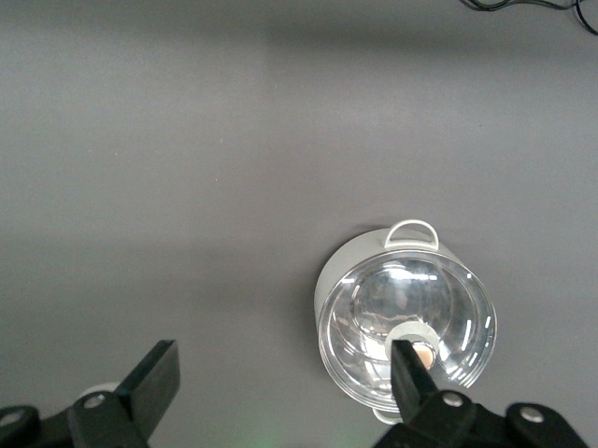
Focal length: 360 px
Question: So how much further back is the spot at (259,310) than the spot at (432,62), then? Use m.
Answer: Something like 0.085 metres.

Question: So how much further back is the spot at (95,387) than the spot at (540,425), then? Use m.
Answer: Something like 0.565 metres.

Question: At what distance from the camera does the spot at (450,241) appear? Use m.
Answer: I'd say 0.592 metres.

Question: Straight-line distance, the spot at (450,241) to the spot at (508,219)? Use m.
Answer: It's about 0.098 metres.

Question: What's the distance between the spot at (440,120) and the spot at (540,425)? Use m.
Answer: Around 0.532 metres.

Question: how far away is the spot at (508,219) from the camera in this shot
Use m.
Answer: Approximately 0.582 metres.

